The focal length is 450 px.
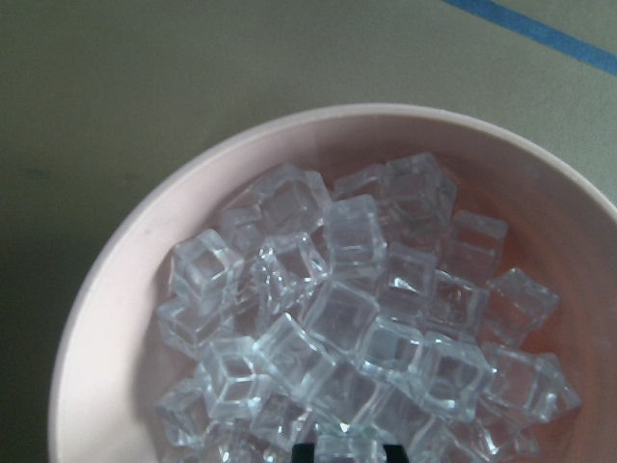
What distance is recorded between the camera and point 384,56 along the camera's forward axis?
0.773 ft

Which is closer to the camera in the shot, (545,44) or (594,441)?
(594,441)

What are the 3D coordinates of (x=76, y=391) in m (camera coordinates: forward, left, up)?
(0.142, 0.074, -0.051)

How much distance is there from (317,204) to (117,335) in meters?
0.087

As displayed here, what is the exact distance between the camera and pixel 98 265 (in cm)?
13.3

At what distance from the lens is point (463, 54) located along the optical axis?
237 mm

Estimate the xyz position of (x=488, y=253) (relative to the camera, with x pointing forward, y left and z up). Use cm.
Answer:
(18.1, -7.3, -0.9)

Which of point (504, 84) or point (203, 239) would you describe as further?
point (504, 84)

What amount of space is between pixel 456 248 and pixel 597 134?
4.86 inches

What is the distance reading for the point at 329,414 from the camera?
170 mm

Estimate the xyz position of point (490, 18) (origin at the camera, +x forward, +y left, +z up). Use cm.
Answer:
(23.7, -9.6, 11.3)

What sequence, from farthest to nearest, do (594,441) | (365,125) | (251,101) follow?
(251,101)
(594,441)
(365,125)

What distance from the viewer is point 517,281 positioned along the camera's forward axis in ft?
0.597

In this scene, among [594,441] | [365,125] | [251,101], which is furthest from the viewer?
[251,101]

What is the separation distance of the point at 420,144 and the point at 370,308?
0.064 m

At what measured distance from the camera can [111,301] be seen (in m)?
0.148

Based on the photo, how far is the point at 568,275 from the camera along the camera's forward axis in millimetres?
170

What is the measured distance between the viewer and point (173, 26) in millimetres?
234

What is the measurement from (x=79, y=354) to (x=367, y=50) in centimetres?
19.4

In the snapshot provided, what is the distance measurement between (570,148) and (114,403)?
0.248 m

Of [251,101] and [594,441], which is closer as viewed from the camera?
[594,441]

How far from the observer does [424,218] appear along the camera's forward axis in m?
0.177
